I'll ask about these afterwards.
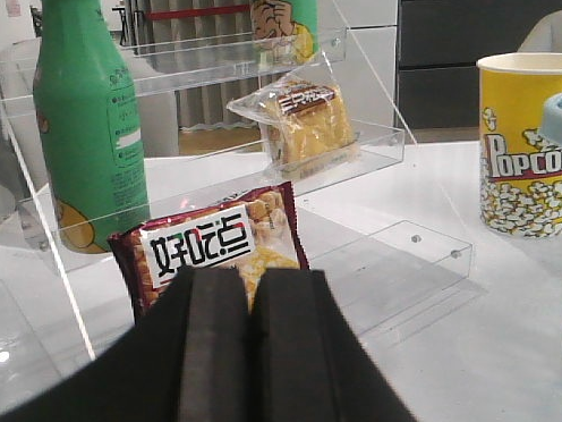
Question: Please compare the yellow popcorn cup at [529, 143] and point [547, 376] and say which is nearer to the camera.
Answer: point [547, 376]

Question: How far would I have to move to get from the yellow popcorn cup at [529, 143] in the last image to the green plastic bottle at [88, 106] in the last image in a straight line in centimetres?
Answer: 41

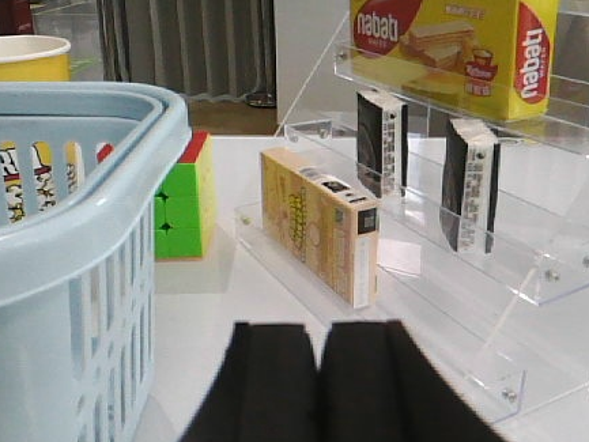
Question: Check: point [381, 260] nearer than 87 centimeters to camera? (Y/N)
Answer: Y

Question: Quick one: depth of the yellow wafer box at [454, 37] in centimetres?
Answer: 47

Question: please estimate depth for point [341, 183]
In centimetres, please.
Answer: 51

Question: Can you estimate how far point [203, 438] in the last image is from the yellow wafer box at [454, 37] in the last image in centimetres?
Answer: 43

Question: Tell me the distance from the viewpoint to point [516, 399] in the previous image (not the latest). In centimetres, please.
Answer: 38

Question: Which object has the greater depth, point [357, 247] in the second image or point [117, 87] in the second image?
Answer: point [357, 247] in the second image

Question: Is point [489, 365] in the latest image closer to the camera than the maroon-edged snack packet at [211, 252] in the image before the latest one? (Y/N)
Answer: N

